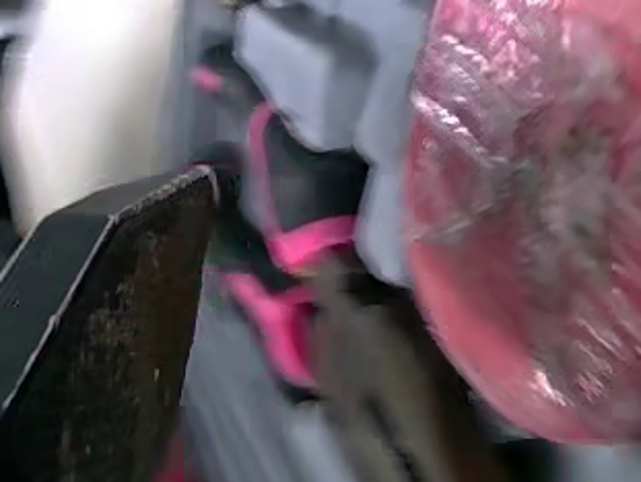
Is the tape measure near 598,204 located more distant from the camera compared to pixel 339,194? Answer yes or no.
No.
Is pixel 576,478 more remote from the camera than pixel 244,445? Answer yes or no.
No.
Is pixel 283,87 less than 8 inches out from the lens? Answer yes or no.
Yes.
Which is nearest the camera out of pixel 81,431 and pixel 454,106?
Pixel 81,431.
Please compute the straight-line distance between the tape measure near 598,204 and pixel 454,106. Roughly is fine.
1 inch.
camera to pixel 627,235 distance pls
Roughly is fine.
3 inches.
